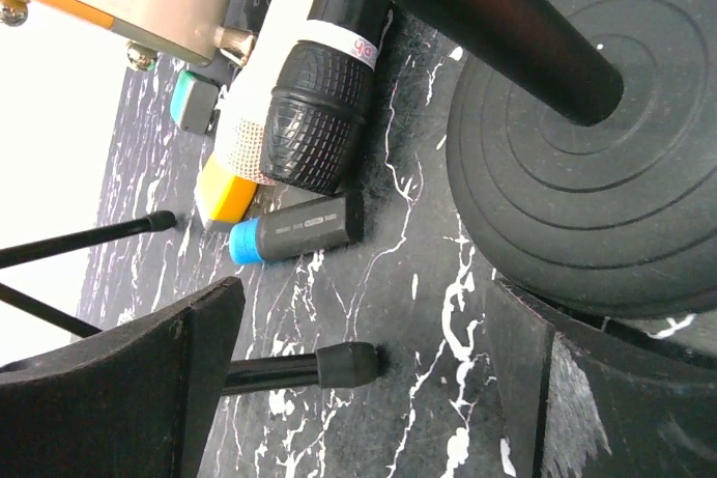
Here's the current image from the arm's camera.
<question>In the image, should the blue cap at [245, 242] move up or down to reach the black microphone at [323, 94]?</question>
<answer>Up</answer>
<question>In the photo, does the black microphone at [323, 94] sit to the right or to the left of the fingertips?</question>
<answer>Left</answer>
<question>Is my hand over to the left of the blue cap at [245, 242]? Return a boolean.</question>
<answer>False</answer>
